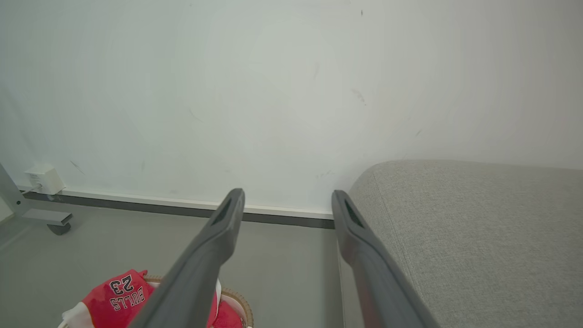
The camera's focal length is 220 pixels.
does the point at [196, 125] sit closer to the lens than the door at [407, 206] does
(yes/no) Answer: not in view
Where along the depth axis is the point at [509, 39], counting from the camera in cm? Answer: roughly 42.2 cm
Between the clothing at [113, 296] and the point at [398, 150], which is further from where the shot was taken? Answer: the point at [398, 150]
